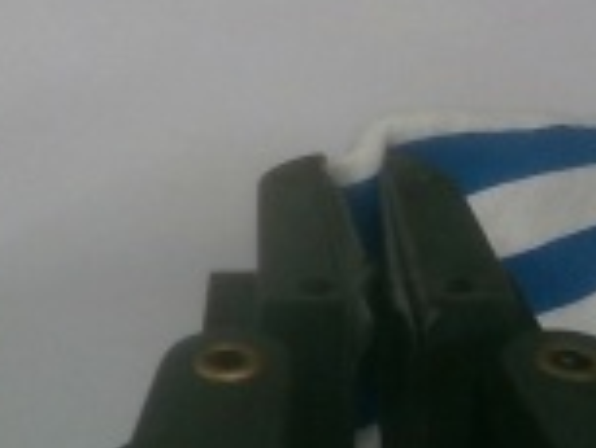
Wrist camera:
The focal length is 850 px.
the surface at column 231, row 407 vs the surface at column 146, row 1 nearer camera: the surface at column 231, row 407
3D distance between the surface at column 107, row 239 and the surface at column 5, row 372: 4.6 cm
nearer the camera, the surface at column 5, row 372 or the surface at column 551, row 40: the surface at column 5, row 372
camera-to-surface at column 208, row 118 distance: 26.7 cm
which farther the surface at column 270, row 13 or the surface at column 107, row 239: the surface at column 270, row 13
